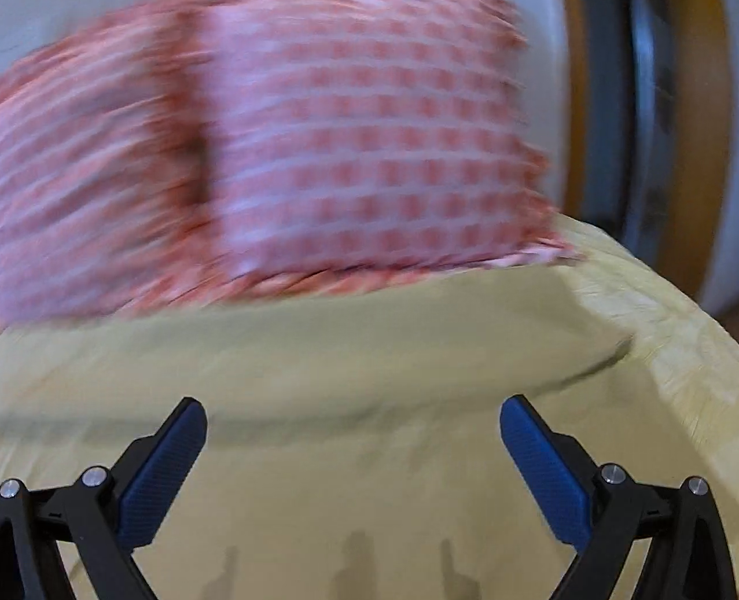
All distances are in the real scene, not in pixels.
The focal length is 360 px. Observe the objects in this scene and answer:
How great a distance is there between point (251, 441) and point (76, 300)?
1.179 feet

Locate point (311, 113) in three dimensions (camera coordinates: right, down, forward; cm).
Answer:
(-5.9, -19.7, 33.6)

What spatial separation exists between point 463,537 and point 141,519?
0.499 feet

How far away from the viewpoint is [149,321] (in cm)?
35.1

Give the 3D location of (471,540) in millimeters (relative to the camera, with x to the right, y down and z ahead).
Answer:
(53, 122, 146)

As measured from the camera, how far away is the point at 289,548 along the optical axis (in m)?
0.150

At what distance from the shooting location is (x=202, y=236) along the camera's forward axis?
1.386 feet

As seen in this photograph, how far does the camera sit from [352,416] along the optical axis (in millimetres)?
231

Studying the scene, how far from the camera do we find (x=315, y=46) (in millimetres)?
320

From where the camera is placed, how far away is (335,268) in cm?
40.4

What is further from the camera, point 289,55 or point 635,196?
point 635,196

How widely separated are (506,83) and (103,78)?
0.537m

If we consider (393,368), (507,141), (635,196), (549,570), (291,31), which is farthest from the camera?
(635,196)

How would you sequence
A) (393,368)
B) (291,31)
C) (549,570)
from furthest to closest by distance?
1. (291,31)
2. (393,368)
3. (549,570)

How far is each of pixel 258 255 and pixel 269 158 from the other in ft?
0.362

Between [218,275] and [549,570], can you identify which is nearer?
[549,570]

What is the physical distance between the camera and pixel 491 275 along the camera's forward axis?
377 millimetres

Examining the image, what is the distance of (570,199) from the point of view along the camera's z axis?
648mm

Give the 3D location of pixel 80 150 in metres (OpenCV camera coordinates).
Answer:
(-0.376, -0.199, 0.321)

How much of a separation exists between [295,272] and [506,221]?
25.5 cm

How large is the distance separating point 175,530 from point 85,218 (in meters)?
0.396

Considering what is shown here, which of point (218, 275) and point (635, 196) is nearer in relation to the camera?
point (218, 275)

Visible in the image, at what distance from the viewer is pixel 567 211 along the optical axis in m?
0.658
